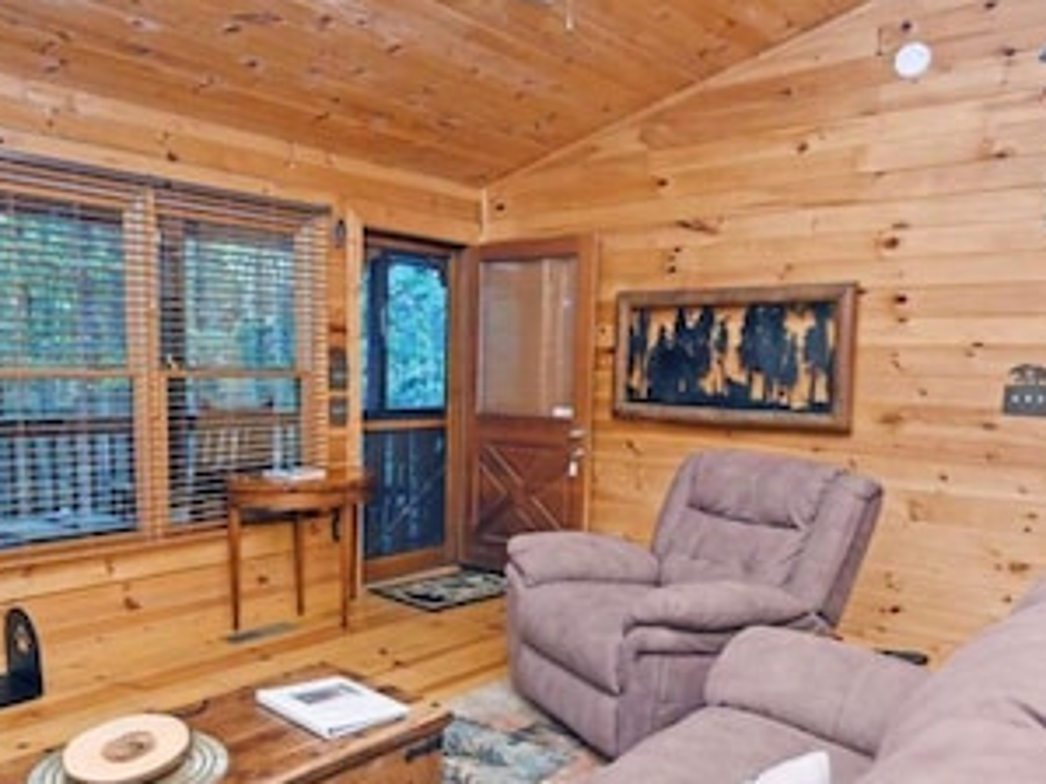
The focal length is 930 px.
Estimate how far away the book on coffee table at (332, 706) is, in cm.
224.2
